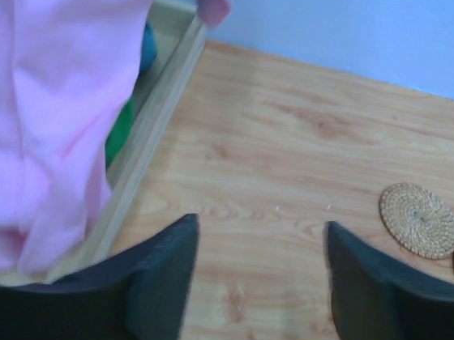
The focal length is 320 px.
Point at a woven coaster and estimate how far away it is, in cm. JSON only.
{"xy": [417, 220], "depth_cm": 39.2}
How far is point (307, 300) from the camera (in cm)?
30.5
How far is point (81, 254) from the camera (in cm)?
23.2
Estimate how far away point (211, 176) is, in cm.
36.4
